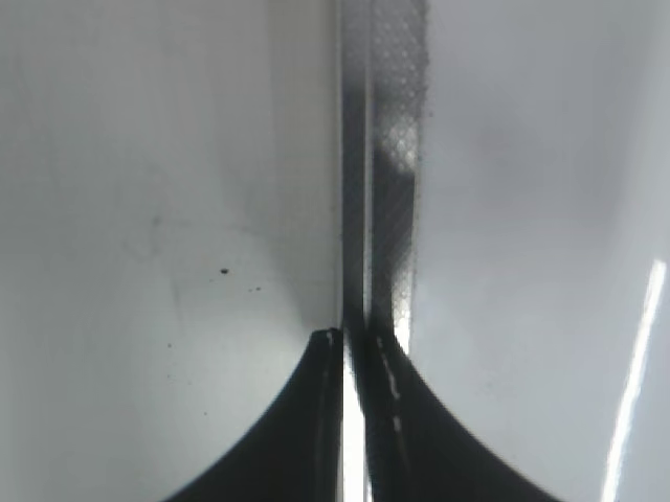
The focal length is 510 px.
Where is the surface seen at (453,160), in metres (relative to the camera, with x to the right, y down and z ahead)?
(0.026, -0.016, 0.112)

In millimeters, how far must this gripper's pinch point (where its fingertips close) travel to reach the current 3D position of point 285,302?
21

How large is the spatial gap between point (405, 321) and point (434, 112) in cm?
5.0

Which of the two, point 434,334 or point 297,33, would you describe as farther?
point 434,334

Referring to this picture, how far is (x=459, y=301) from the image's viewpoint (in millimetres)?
125

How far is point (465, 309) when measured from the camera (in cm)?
12.5

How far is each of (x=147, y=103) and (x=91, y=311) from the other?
0.05m

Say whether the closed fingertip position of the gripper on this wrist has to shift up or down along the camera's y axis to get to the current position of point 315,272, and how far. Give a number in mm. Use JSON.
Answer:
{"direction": "up", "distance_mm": 23}

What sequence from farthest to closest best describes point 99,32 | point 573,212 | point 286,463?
point 573,212 > point 99,32 > point 286,463

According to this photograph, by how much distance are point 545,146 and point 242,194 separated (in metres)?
0.07

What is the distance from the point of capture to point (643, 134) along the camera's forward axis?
11.1cm

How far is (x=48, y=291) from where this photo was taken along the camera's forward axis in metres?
0.12

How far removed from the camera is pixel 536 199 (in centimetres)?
11.6

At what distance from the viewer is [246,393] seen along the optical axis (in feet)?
0.44

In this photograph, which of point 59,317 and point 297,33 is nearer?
point 297,33

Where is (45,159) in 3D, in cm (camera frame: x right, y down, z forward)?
(-6.0, -1.6, 10.8)

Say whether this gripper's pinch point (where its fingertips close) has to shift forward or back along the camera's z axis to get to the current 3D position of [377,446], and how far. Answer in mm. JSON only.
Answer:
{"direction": "back", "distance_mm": 36}

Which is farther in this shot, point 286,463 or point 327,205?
point 327,205

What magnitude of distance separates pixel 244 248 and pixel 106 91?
43 mm

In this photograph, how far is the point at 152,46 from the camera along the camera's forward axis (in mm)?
99

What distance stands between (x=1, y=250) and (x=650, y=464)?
0.582 feet

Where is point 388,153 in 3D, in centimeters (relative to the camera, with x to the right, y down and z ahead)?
(1.1, -1.7, 11.0)

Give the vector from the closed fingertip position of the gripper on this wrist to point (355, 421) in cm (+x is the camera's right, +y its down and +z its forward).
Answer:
(0.3, 1.7, 1.3)

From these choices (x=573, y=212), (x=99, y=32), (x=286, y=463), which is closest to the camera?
(x=286, y=463)

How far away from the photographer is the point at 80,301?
0.400ft

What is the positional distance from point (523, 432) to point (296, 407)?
83 mm

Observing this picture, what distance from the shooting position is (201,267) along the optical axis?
4.72 inches
